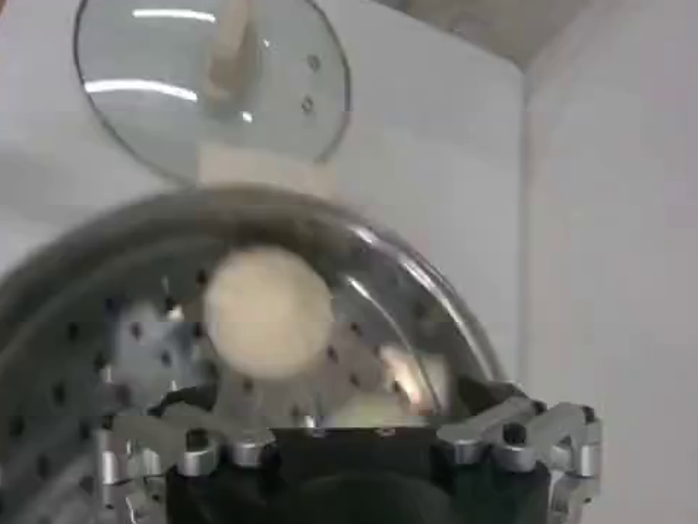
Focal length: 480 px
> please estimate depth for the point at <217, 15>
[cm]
About 52.6 centimeters.
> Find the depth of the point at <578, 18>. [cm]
The point at <578, 18> sits about 62.4 centimeters away.
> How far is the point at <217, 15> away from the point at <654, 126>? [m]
It comes to 0.472 meters.
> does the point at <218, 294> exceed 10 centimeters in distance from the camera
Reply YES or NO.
YES.
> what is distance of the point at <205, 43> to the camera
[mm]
That's 511 millimeters.
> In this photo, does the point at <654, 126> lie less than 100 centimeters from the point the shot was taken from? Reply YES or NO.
YES.
